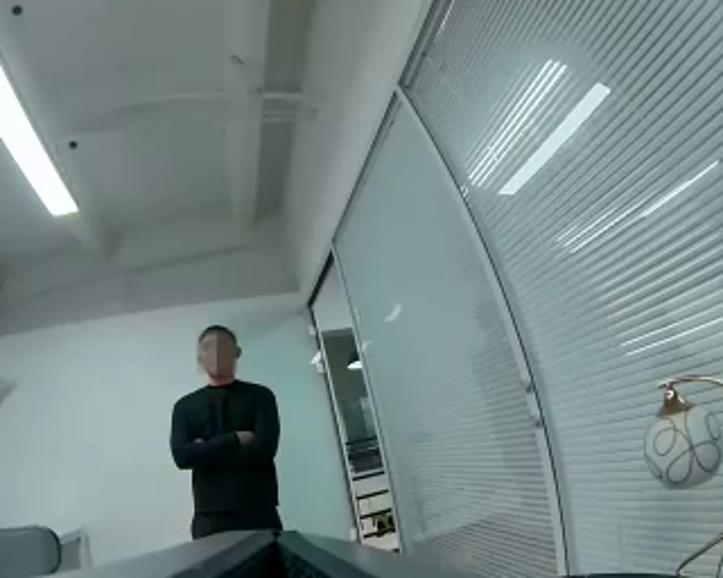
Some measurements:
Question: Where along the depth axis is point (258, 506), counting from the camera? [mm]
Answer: 1192 millimeters.

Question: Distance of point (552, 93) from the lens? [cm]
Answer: 80.7 centimeters.

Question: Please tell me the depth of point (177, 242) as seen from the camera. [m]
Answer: 3.120 meters.

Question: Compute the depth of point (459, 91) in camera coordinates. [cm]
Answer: 110.4 centimeters.

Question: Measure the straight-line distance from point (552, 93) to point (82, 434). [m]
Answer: 3.432 meters.

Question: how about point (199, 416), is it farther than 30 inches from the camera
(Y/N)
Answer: Y.

